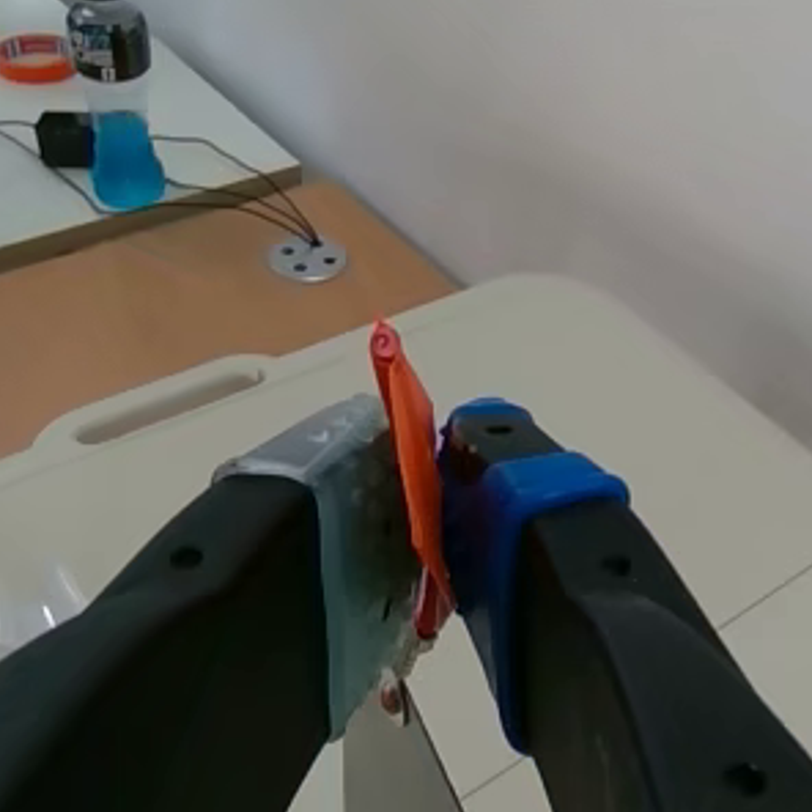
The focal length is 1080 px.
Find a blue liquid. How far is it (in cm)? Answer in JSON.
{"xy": [127, 171], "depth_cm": 105.3}
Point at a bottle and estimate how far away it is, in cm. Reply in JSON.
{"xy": [111, 28], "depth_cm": 94.0}
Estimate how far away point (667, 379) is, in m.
0.627
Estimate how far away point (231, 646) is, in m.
0.087
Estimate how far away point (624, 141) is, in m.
0.805
